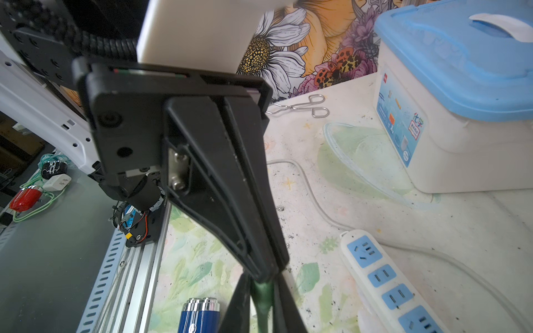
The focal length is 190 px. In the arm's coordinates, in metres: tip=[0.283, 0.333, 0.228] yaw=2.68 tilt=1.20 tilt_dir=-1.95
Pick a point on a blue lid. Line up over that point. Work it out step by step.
Blue lid: pixel (470, 64)
Spot straight below the gripper: (262, 280)
Gap right in the picture ≈ 0.254 m
Gap up in the picture ≈ 0.224 m
Picture right, in the arm's axes = (cos(yaw), sin(yaw)) = (cos(2.68), sin(2.68)) = (-0.895, 0.445)
Picture up, in the arm's axes = (-sin(yaw), cos(yaw)) = (-0.445, -0.895)
Move = gap right × picture right + gap up × picture up = 0.254 × (-0.895, 0.445) + 0.224 × (-0.445, -0.895) = (-0.327, -0.087) m
New position = tip + move = (0.283, 0.333) + (-0.327, -0.087) = (-0.044, 0.246) m
Distance to move = √((-0.327)² + (-0.087)²) = 0.338 m
Lined up before moving (within 0.02 m)? 0.338 ≥ 0.02, so no
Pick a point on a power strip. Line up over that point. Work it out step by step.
Power strip: pixel (398, 304)
Spot straight below the gripper: (262, 280)
Gap right in the picture ≈ 0.126 m
Gap up in the picture ≈ 0.016 m, ignoring height (the point only appears below the landing spot because of the viewpoint)
Picture right, in the arm's axes = (cos(yaw), sin(yaw)) = (cos(2.68), sin(2.68)) = (-0.895, 0.445)
Picture up, in the arm's axes = (-sin(yaw), cos(yaw)) = (-0.445, -0.895)
Move = gap right × picture right + gap up × picture up = 0.126 × (-0.895, 0.445) + 0.016 × (-0.445, -0.895) = (-0.120, 0.042) m
New position = tip + move = (0.283, 0.333) + (-0.120, 0.042) = (0.163, 0.375) m
Distance to move = √((-0.120)² + 0.042²) = 0.127 m
Lined up before moving (within 0.02 m)? 0.127 ≥ 0.02, so no
